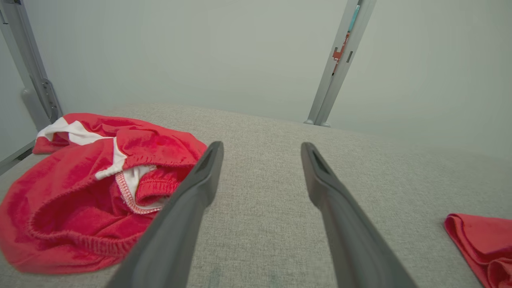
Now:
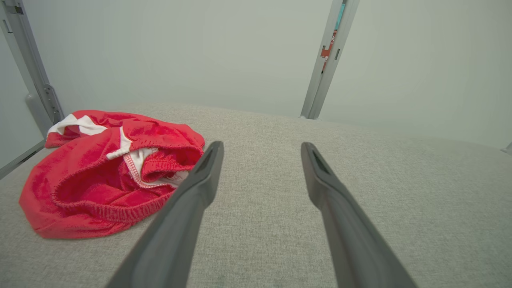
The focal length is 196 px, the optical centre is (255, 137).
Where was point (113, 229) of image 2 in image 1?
[101, 264]
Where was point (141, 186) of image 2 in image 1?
[135, 212]
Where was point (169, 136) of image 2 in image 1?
[170, 148]
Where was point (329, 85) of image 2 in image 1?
[339, 88]
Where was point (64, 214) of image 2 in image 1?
[44, 245]
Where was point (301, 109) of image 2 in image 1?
[309, 113]
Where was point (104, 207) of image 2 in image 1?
[90, 239]
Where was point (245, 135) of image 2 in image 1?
[253, 145]
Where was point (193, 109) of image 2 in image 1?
[197, 112]
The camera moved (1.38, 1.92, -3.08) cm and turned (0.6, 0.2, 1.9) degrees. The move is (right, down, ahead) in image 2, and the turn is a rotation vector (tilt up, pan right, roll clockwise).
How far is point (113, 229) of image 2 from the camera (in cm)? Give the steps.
Match in image 1: (101, 264)
Lens distortion: too large to triangulate
Estimated depth ≈ 17.3 cm
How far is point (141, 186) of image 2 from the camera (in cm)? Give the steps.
Match in image 1: (135, 212)
Lens distortion: small
Corrected for the turn = (135, 212) rotated by (-0.6, -0.2, -1.9) degrees = (136, 219)
Shift in y = 219 - 186 = 33 px
Pixels from centre = 219 - 137 = 82 px
Depth = (focal length * move down - pixels from centre * move ahead) / shift = (196 * 1.92 - 82 * (-3.08)) / 33 = (376.32 - (-252.56)) / 33 = 628.88 / 33 = 19.1 cm
